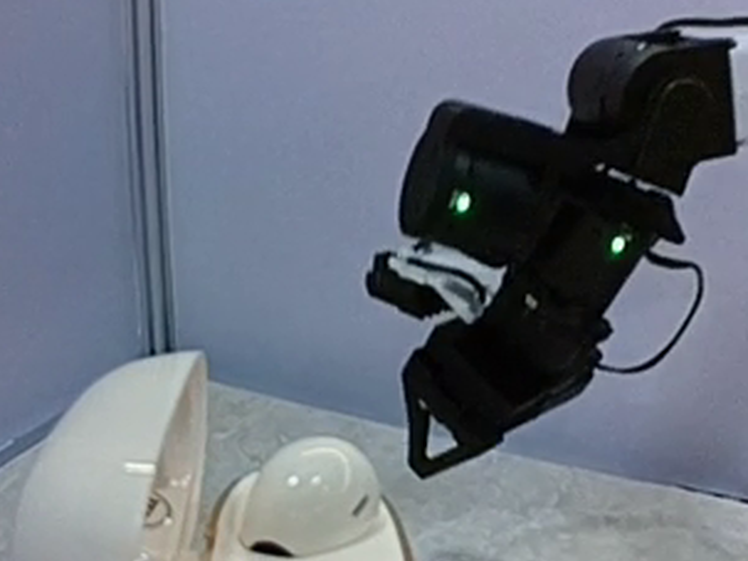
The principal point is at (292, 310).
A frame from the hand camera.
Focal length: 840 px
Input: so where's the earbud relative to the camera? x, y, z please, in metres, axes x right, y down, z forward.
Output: (0.003, 0.019, 0.088)
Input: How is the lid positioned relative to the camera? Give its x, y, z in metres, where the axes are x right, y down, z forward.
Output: (-0.016, 0.017, 0.071)
